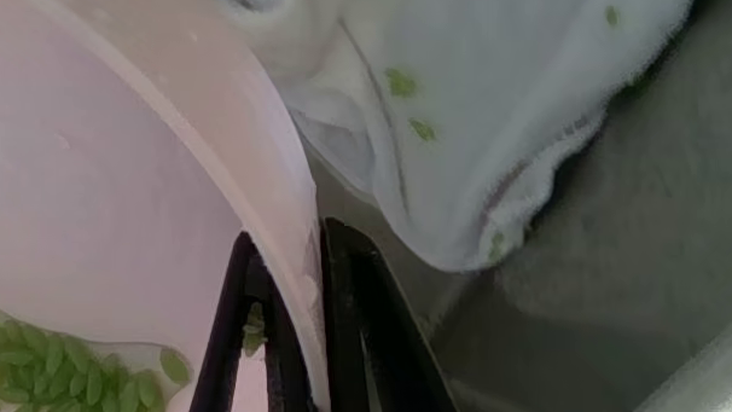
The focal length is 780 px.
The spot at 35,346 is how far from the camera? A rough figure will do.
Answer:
I'd estimate 0.18 m.
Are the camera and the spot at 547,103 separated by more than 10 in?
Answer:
Yes
